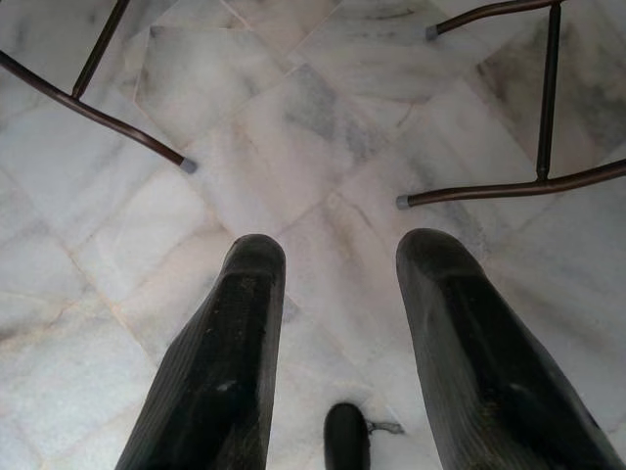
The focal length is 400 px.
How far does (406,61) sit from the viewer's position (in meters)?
0.877

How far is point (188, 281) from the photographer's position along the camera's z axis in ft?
2.424

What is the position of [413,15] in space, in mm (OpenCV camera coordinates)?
(221, -506, 909)

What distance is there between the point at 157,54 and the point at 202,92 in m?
0.156

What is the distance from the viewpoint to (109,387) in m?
0.693

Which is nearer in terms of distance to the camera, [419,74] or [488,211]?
[488,211]

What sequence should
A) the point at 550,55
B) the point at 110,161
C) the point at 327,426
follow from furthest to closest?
the point at 110,161 > the point at 550,55 > the point at 327,426

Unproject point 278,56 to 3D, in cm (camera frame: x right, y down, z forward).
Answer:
(-8.7, -40.1, 88.6)

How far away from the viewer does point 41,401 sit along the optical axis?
69.2cm

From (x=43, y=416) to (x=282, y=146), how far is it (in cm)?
65.2

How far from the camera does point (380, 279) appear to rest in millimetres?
721

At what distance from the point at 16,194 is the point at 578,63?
1225mm

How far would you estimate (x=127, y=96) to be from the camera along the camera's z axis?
0.871 metres

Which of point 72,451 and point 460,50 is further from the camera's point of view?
point 460,50

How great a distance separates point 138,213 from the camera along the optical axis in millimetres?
785

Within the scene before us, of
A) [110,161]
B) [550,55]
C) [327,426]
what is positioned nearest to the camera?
[327,426]

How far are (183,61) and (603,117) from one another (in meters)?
0.918

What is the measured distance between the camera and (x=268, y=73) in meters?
0.874

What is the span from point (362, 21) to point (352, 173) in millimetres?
389

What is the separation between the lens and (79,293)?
74.2cm

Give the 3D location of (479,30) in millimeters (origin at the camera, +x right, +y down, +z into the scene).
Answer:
(367, -462, 892)

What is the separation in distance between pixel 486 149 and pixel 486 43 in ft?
0.861

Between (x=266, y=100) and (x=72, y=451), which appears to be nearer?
(x=72, y=451)
